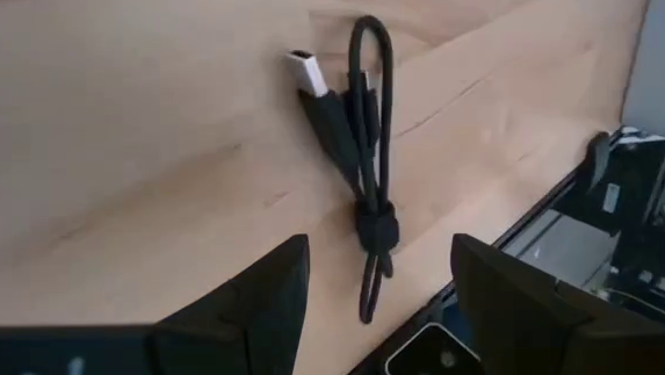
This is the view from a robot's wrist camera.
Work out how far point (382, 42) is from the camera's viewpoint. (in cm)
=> Point (382, 42) sits about 13.7 cm away.
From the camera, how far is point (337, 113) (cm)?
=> Point (337, 113) sits about 12.7 cm away.
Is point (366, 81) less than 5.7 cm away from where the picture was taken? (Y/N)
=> N.
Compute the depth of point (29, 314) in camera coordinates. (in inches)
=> Around 4.0 in.
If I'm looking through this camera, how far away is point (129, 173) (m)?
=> Somewhere near 0.104 m.
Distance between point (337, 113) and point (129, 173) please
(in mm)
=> Roughly 65 mm.
